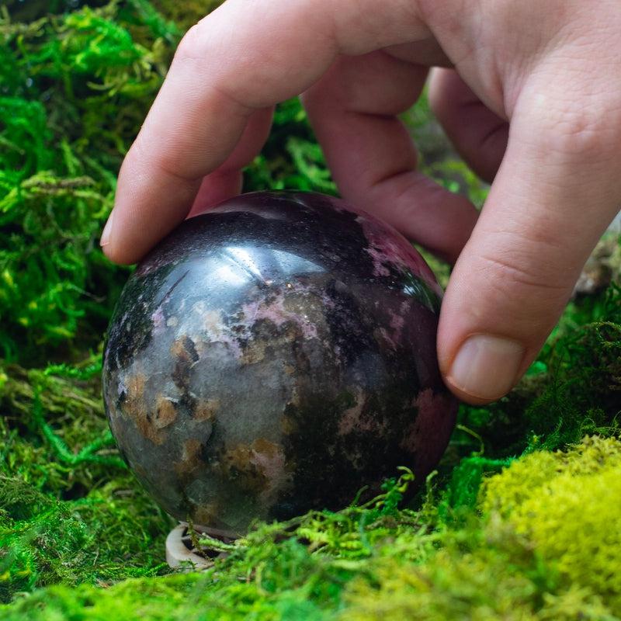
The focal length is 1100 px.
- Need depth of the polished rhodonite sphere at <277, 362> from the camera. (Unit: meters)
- 0.197 m.
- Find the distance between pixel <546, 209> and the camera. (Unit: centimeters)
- 19.4 cm.
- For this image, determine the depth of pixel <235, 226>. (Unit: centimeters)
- 21.7 cm.
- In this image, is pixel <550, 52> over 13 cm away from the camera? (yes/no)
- Yes.
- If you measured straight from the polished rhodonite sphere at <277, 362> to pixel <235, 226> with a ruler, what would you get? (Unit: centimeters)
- 3.4 cm.
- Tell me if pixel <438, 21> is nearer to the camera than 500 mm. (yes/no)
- Yes.
